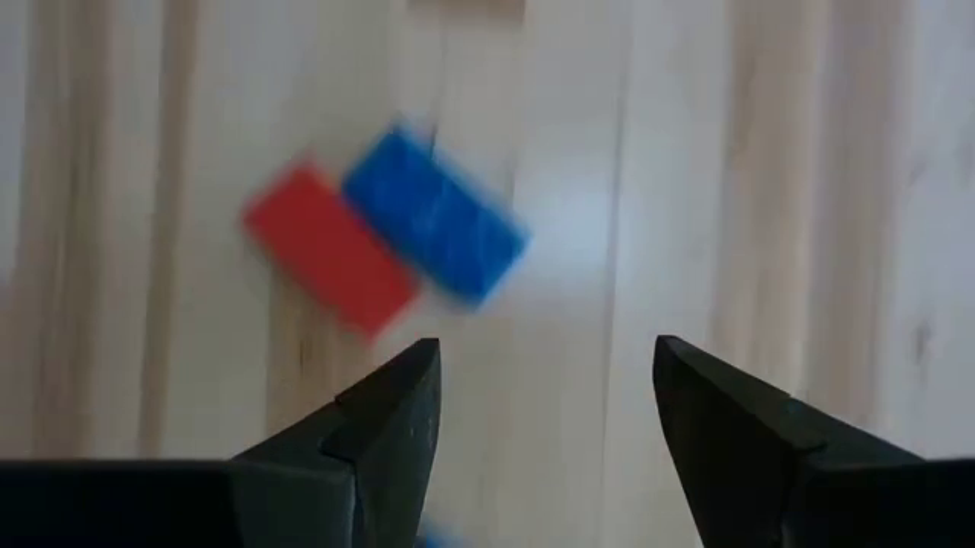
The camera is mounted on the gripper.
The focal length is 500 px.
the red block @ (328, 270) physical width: 31 mm
